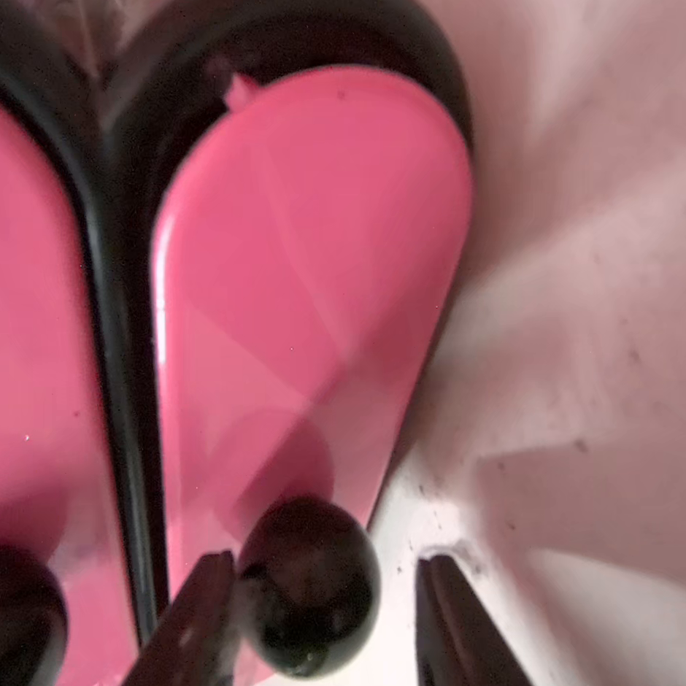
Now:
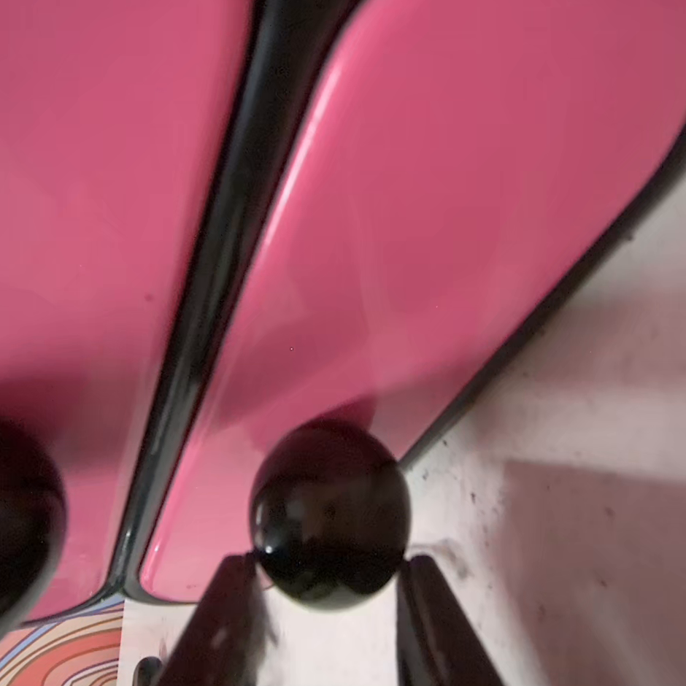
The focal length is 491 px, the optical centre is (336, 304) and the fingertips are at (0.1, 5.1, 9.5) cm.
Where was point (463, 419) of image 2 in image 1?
[411, 452]
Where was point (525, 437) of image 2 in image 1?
[472, 444]
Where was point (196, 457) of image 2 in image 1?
[177, 539]
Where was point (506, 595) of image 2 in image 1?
[512, 577]
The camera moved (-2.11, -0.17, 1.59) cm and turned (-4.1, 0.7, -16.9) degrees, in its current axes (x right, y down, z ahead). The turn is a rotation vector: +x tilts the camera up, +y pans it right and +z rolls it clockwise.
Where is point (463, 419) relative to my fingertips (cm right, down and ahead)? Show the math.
Match in image 1: (411, 452)
Lens distortion: small
Without the rotation = (411, 452) rotated by (4.1, -0.7, 16.9) degrees = (363, 429)
Disparity in x = 363 − 463 = -100 px
Pixels from centre = 363 − 336 = 27 px
Depth = (focal length × move right − pixels from centre × move ahead) / disparity = (491 × (-2.11) − 27 × 1.59) / (-100) = (-1036.01 − 42.93) / (-100) = -1078.94 / (-100) = 10.8 cm
Right of the camera = (x − centre x) × depth / focal length = (463 − 336) × 10.8 / 491 = 2.8 cm
Down from the camera = (y − centre y) × depth / focal length = (419 − 304) × 10.8 / 491 = 2.5 cm
From the fingertips = (right, down, depth) − fingertips = (2.8, 2.5, 10.8) − (0.1, 5.1, 9.5) = (2.7, -2.6, 1.3) cm
Is that point where the fingertips would close? no
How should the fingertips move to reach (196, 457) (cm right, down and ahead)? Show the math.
Match in image 1: (177, 539)
Lens distortion: small
Without the rotation = (177, 539) rotated by (4.1, -0.7, 16.9) degrees = (120, 443)
Disparity in x = 120 − 196 = -76 px
Pixels from centre = 120 − 336 = -216 px
Depth = (focal length × move right − pixels from centre × move ahead) / disparity = (491 × (-2.11) − (-216) × 1.59) / (-76) = (-1036.01 − (-343.44)) / (-76) = -692.57 / (-76) = 9.1 cm
Right of the camera ≈ -2.6 cm
Down from the camera ≈ 2.7 cm
From the fingertips = (right, down, depth) − fingertips = (-2.6, 2.7, 9.1) − (0.1, 5.1, 9.5) = (-2.7, -2.4, -0.4) cm
Is that point where the fingertips would close? no
